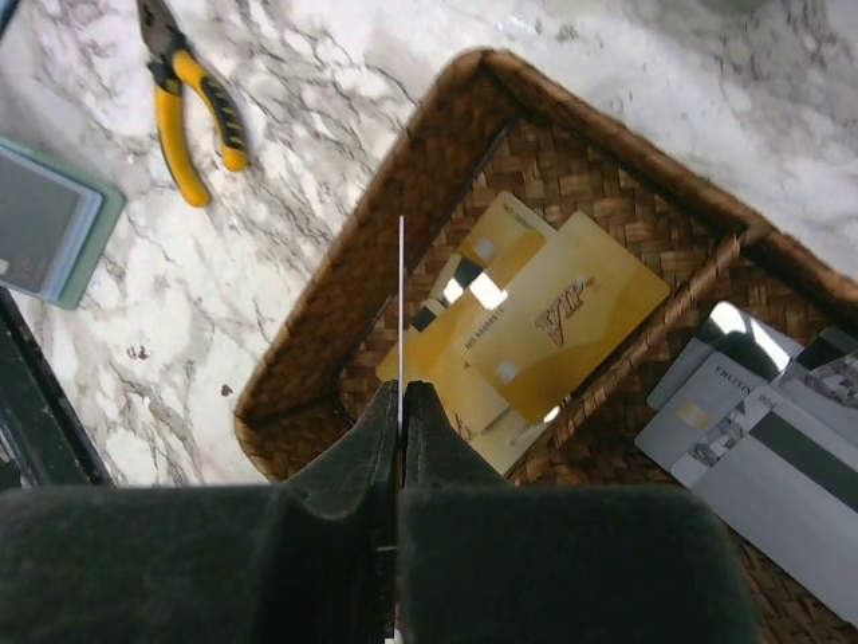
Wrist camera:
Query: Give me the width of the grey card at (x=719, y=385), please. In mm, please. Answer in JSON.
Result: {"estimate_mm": 20}
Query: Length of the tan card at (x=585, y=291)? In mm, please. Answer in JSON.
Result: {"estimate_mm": 85}
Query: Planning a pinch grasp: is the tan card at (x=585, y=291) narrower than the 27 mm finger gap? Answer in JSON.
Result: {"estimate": false}
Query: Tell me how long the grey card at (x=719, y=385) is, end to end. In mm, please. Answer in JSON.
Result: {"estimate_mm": 54}
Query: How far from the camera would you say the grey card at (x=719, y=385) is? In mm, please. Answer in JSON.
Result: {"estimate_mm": 221}
